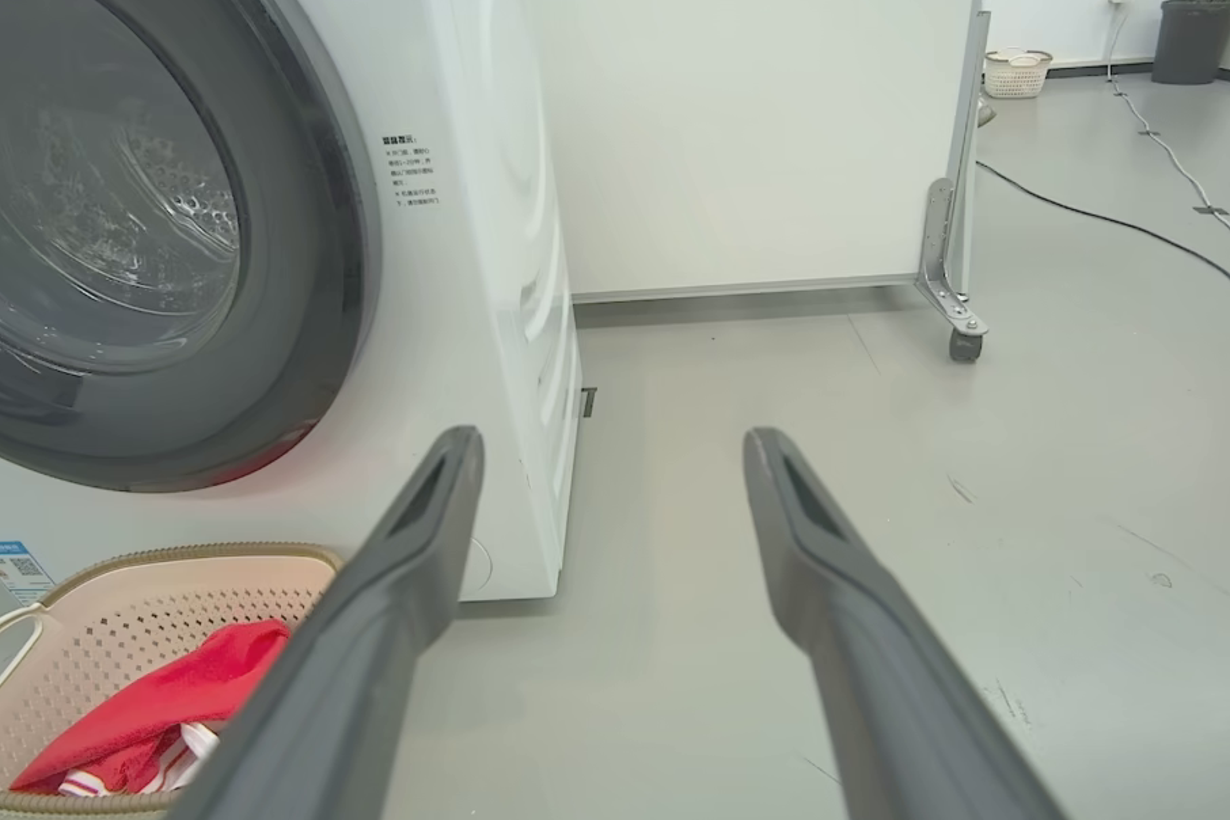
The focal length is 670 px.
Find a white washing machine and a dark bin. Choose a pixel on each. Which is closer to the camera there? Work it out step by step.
White washing machine: pixel (136, 160), depth ≈ 44.5 cm
Dark bin: pixel (1199, 22), depth ≈ 196.1 cm
Comparison: 44.5 < 196.1
Closer to the camera: white washing machine
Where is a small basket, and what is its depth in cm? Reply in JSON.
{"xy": [136, 608], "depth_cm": 58.0}
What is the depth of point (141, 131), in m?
0.43
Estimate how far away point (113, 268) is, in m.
0.49
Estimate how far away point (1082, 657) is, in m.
0.52
